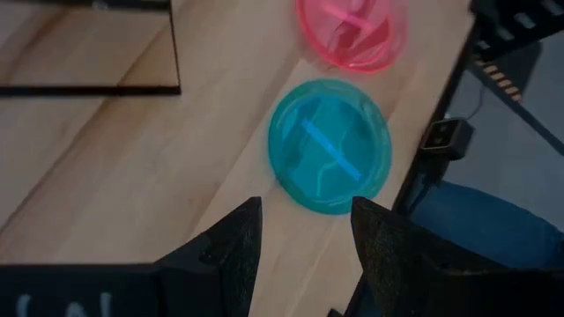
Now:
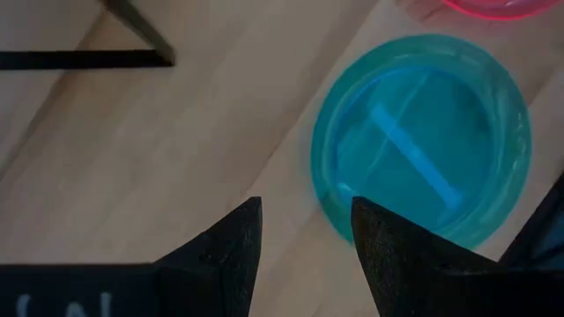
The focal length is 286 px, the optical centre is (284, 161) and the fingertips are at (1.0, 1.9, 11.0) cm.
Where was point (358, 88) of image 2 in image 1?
[292, 106]
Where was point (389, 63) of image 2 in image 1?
[308, 93]
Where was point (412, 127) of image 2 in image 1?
[325, 130]
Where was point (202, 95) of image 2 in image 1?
[198, 113]
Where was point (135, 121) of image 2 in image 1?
[154, 129]
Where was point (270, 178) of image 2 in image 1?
[242, 166]
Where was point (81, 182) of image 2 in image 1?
[114, 172]
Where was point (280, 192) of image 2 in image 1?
[248, 174]
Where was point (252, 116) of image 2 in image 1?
[229, 126]
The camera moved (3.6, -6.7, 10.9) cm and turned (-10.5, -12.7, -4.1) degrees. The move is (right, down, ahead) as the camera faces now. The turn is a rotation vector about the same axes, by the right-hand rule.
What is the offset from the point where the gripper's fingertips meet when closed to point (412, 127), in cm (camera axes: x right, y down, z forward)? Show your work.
In image 1: (325, 130)
Lens distortion: small
With the camera's turn undone = (325, 130) rotated by (10.5, 12.7, 4.1) degrees = (400, 77)
Shift in y = 77 - 127 = -50 px
Pixels from centre = 77 - 161 = -84 px
Depth = (focal length * move down - pixels from centre * move ahead) / shift = (286 * (-6.7) - (-84) * 10.9) / (-50) = (-1916.2 - (-915.6)) / (-50) = -1000.6 / (-50) = 20.0 cm
Right of the camera = (x - centre x) * depth / focal length = (412 - 284) * 20.0 / 286 = 9.0 cm
Down from the camera = (y - centre y) * depth / focal length = (127 - 161) * 20.0 / 286 = -2.4 cm
From the fingertips = (right, down, depth) - fingertips = (9.0, -2.4, 20.0) - (1.0, 1.9, 11.0) = (8.0, -4.3, 9.0) cm
Between the fingers? no
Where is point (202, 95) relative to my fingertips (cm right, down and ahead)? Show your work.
In image 1: (198, 113)
Lens distortion: small
With the camera's turn undone = (198, 113) rotated by (10.5, 12.7, 4.1) degrees = (267, 56)
Shift in x = 267 - 202 = 65 px
Pixels from centre = 267 - 284 = -17 px
Depth = (focal length * move right - pixels from centre * move ahead) / shift = (286 * 3.6 - (-17) * 10.9) / 65 = (1029.6 - (-185.3)) / 65 = 1214.9 / 65 = 18.7 cm
Right of the camera = (x - centre x) * depth / focal length = (202 - 284) * 18.7 / 286 = -5.4 cm
Down from the camera = (y - centre y) * depth / focal length = (95 - 161) * 18.7 / 286 = -4.3 cm
From the fingertips = (right, down, depth) - fingertips = (-5.4, -4.3, 18.7) - (1.0, 1.9, 11.0) = (-6.4, -6.2, 7.7) cm
Between the fingers? no
